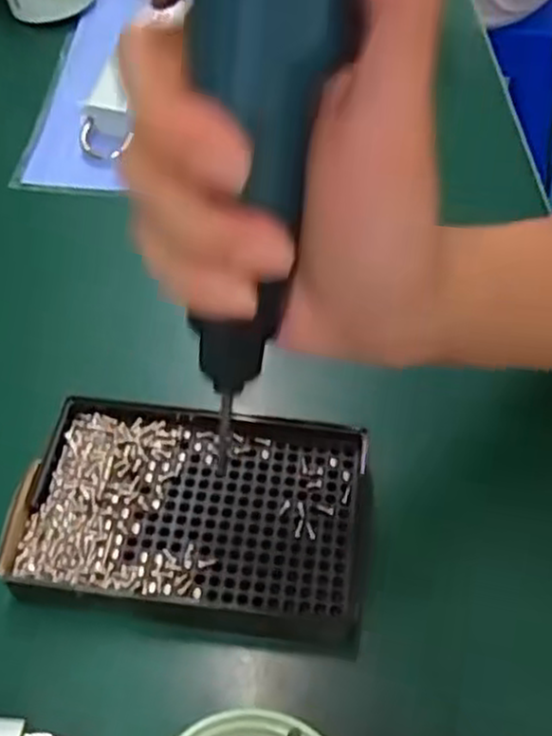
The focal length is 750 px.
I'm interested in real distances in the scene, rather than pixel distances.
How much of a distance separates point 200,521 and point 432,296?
14.3cm

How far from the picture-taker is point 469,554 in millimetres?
353

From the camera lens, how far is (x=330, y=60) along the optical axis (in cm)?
18.7

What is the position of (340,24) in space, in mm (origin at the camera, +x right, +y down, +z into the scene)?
(15, -79, 179)

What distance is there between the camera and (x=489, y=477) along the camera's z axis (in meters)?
0.355

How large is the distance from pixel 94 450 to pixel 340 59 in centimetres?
20.5

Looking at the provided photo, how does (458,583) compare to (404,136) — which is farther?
(458,583)

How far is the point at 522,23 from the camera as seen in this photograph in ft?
3.422

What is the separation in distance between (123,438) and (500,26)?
0.933 m

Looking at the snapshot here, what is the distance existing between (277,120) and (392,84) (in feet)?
0.101

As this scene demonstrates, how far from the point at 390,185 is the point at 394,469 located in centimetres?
18.9

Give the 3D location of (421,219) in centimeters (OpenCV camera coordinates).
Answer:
(3.9, -3.9, 20.7)

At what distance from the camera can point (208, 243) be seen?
7.98 inches

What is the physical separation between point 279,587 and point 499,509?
0.121 meters

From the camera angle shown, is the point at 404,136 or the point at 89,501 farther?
the point at 89,501

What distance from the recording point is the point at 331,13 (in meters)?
0.177

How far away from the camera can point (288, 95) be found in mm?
196

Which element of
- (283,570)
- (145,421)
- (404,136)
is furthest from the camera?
(145,421)

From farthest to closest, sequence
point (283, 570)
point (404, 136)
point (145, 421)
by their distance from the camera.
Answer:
point (145, 421) → point (283, 570) → point (404, 136)

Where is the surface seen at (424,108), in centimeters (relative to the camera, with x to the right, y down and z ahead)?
(3.6, -6.3, 19.1)

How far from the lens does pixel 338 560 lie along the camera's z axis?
302 millimetres

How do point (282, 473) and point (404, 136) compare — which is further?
point (282, 473)

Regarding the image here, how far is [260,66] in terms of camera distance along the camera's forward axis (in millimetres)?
191
